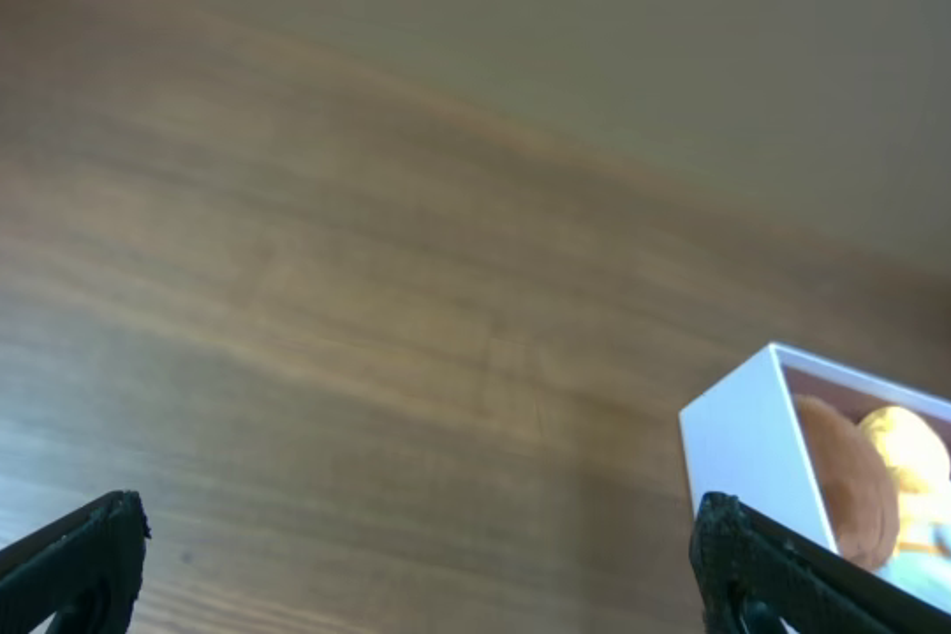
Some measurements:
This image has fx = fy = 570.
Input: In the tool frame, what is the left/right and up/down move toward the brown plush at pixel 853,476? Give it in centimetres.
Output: right: 23.3, then down: 13.9
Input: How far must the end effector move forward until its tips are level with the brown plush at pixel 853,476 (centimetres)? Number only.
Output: 16.7
